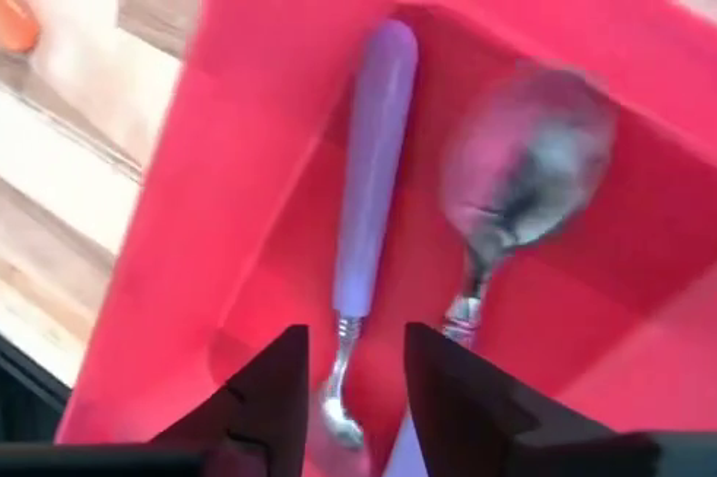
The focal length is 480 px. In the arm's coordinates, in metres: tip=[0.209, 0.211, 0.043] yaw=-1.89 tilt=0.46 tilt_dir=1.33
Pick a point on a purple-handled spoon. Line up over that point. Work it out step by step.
Purple-handled spoon: pixel (390, 56)
Going straight down, the gripper lands at: (420, 263)
Gap right in the image: about -0.012 m
Gap up in the image: about 0.061 m
Image right, in the arm's axes = (cos(yaw), sin(yaw)) = (cos(-1.89), sin(-1.89)) = (-0.314, -0.949)
Image up, in the arm's axes = (-sin(yaw), cos(yaw)) = (0.949, -0.314)
Move = gap right * image right + gap up * image up = -0.012 * (-0.314, -0.949) + 0.061 * (0.949, -0.314) = (0.062, -0.008) m
Target = tip + move = (0.209, 0.211) + (0.062, -0.008) = (0.271, 0.203) m
Distance to move = sqrt(0.062^2 + (-0.008)^2) = 0.063 m
Lined up already (within 0.02 m)? 0.063 >= 0.02, so no
